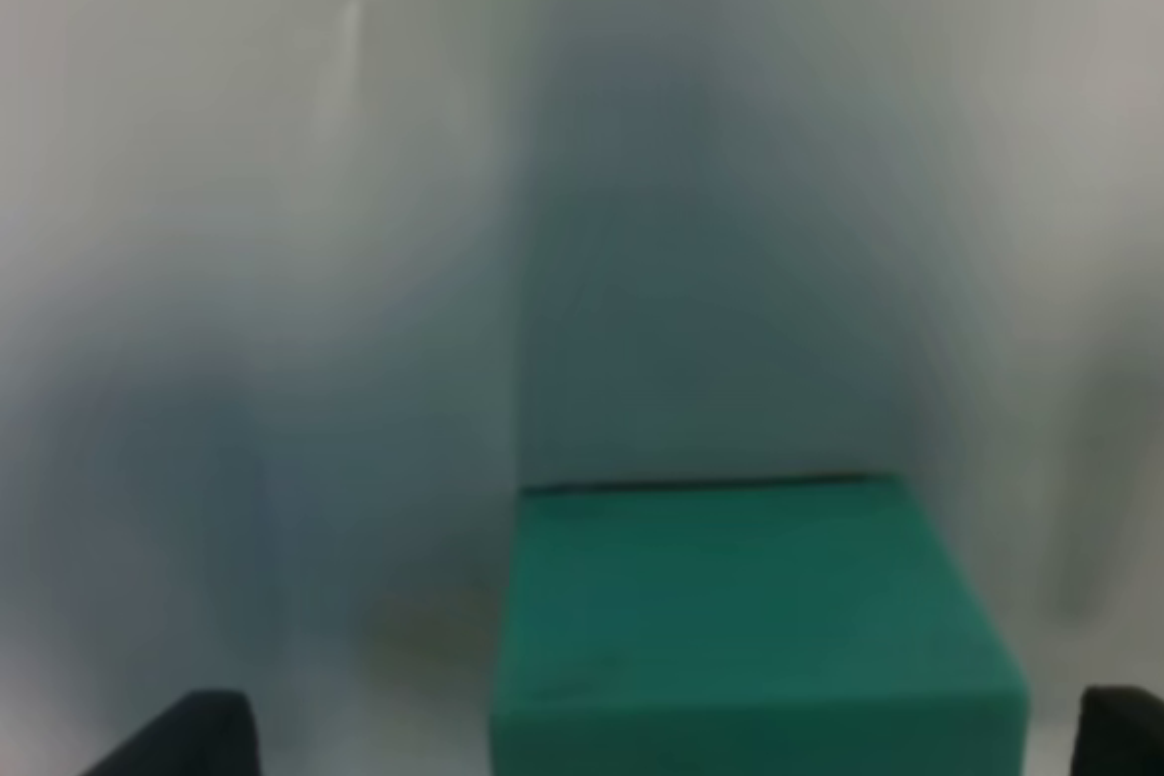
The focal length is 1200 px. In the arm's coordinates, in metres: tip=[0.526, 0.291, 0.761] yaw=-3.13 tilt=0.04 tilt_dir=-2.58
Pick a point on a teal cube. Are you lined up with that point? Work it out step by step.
Teal cube: pixel (747, 687)
Going straight down, the gripper lands at: (680, 729)
Error right in the image ≈ 0.003 m
Error up in the image ≈ 0.021 m
Image right, in the arm's axes = (cos(yaw), sin(yaw)) = (cos(-3.13), sin(-3.13)) = (-1.000, -0.012)
Image up, in the arm's axes = (-sin(yaw), cos(yaw)) = (0.012, -1.000)
Move = error right · image right + error up · image up = 0.003 · (-1.000, -0.012) + 0.021 · (0.012, -1.000) = (-0.003, -0.021) m
New position = tip + move = (0.526, 0.291) + (-0.003, -0.021) = (0.523, 0.270) m
Length of the move = √((-0.003)² + (-0.021)²) = 0.021 m
Lined up (within 0.02 m)? 0.021 ≥ 0.02, so no
